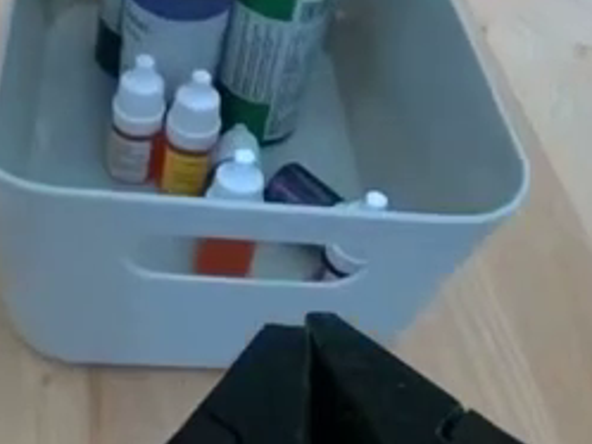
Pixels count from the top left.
| 3D dist the spot at pixel column 291, row 352 to the grey tray at pixel column 417, row 41 | 0.195 metres |
| further back: the spot at pixel column 391, row 305 or the grey tray at pixel column 417, row 41 | the grey tray at pixel column 417, row 41 |
| measured depth of the spot at pixel column 341, row 388 | 0.084 metres |
| depth of the spot at pixel column 443, row 198 | 0.234 metres |
| depth offset the spot at pixel column 307, row 143 relative to the spot at pixel column 103, row 264 | 0.126 metres |
